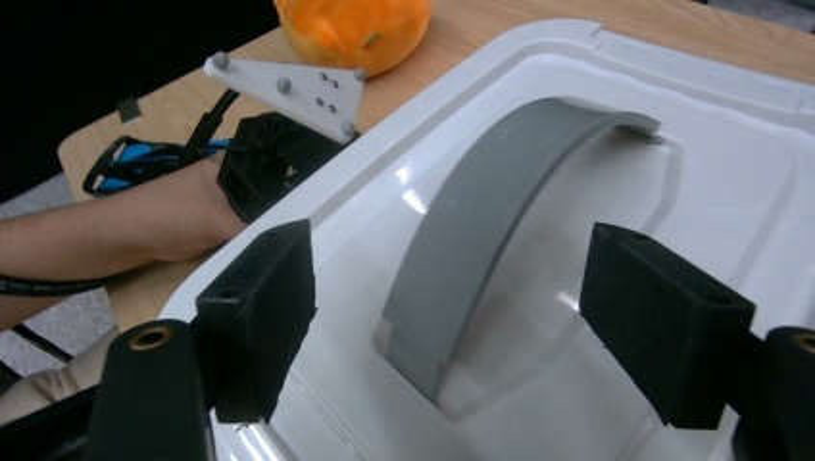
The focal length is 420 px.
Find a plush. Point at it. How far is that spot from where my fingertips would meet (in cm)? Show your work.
Where the fingertips would meet: at (439, 254), depth ≈ 11.2 cm
Plush: at (346, 33), depth ≈ 38.1 cm
Forward = object depth − fingertip depth = 38.1 − 11.2 = 26.9 cm
Right of the fingertips ≈ -6.4 cm
Down from the fingertips ≈ -18.6 cm
Straight-line distance = √(forward² + right² + down²) = √(26.9² + (-6.4)² + (-18.6)²) = 33.3 cm
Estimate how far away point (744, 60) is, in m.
0.363
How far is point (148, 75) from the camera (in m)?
1.073
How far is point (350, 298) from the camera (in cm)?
15.0
